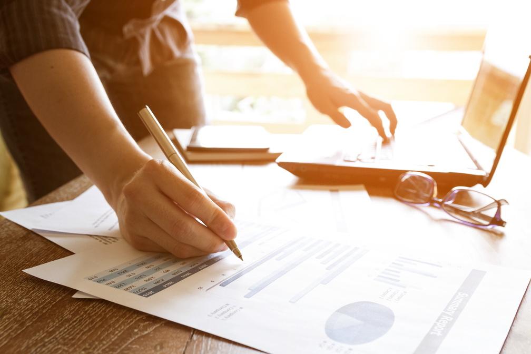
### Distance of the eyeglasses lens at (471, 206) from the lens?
approx. 64.7 cm

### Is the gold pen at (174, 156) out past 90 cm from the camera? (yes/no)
no

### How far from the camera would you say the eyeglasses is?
approx. 64.3 cm

